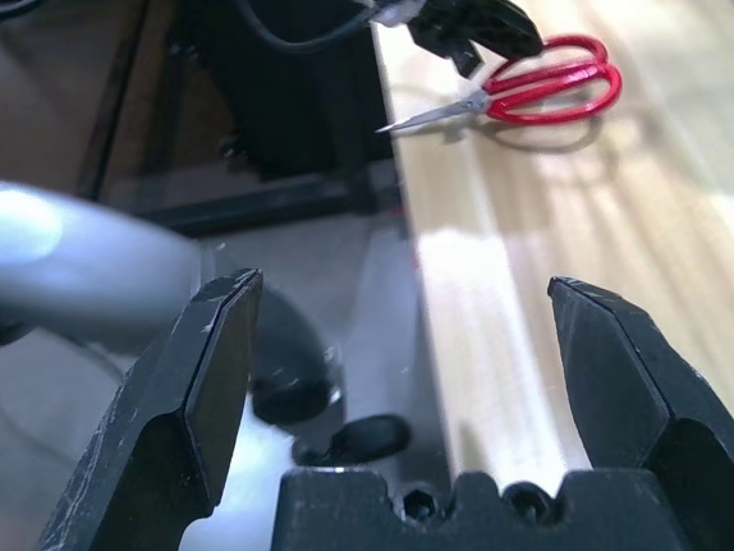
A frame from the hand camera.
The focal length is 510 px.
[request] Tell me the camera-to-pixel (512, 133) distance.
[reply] 361 millimetres
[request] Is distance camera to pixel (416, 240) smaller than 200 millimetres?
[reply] no
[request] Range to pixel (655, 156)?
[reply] 334 millimetres
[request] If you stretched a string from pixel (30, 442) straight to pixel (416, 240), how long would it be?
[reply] 979 millimetres
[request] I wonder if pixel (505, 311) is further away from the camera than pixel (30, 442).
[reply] no
